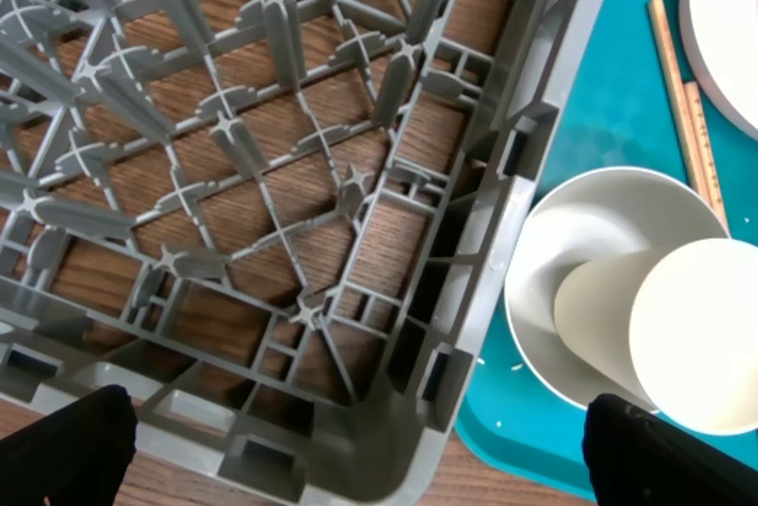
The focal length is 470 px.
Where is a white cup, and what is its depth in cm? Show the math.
Pixel: (684, 319)
Edge pixels: (642, 395), (741, 242)
Size in the image = sqrt((741 - 642)**2 + (395 - 242)**2) = 182 px
Physical size ~ 7.2 cm
Depth = focal length * physical size / size in the image = 470 * 7.2 / 182 = 18.6 cm
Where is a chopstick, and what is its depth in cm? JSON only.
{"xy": [684, 93], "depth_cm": 27.2}
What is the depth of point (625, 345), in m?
0.18
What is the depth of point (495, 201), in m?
0.18
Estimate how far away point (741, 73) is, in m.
0.28
